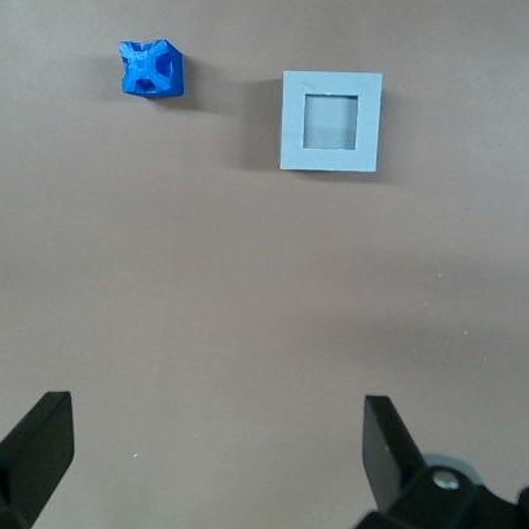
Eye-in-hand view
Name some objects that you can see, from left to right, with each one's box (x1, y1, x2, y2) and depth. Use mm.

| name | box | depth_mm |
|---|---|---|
| blue plastic cube | [119, 39, 185, 98] | 451 |
| light blue square block | [281, 71, 382, 172] | 473 |

